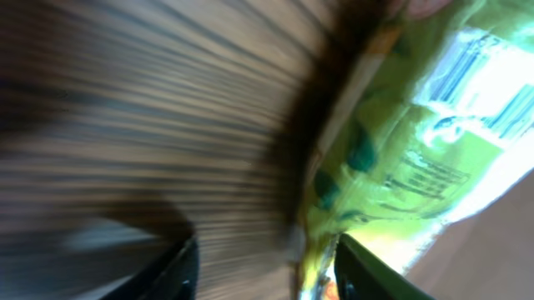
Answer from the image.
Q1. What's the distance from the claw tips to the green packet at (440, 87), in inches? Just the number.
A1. 2.9

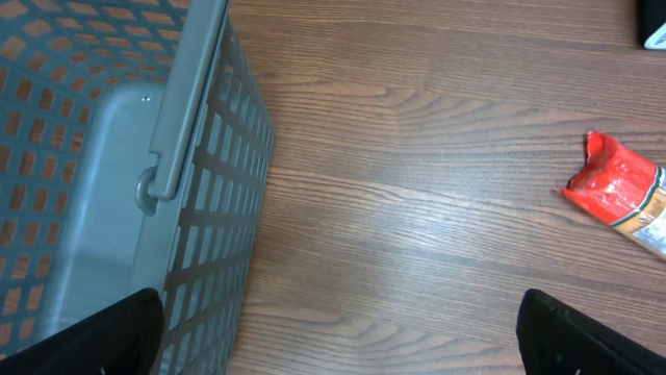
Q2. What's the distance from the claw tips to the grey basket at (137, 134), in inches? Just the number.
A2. 17.5

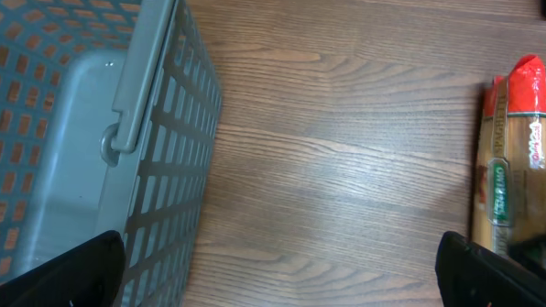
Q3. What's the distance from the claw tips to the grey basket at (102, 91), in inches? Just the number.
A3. 17.6

